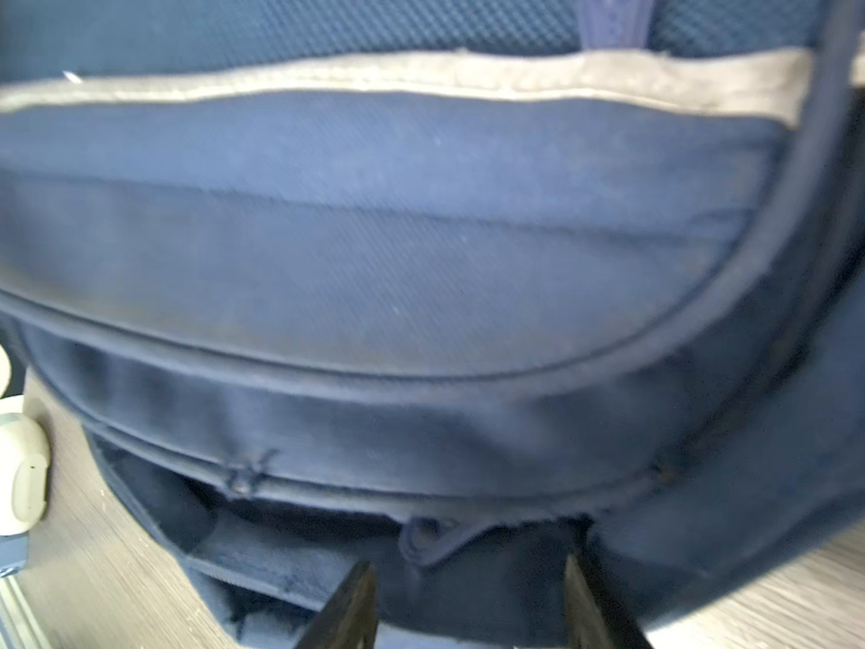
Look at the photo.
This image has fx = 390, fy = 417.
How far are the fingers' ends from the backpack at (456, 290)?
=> 66 mm
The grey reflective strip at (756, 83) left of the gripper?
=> nope
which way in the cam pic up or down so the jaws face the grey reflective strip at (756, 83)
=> up
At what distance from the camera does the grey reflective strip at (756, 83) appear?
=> 52 mm
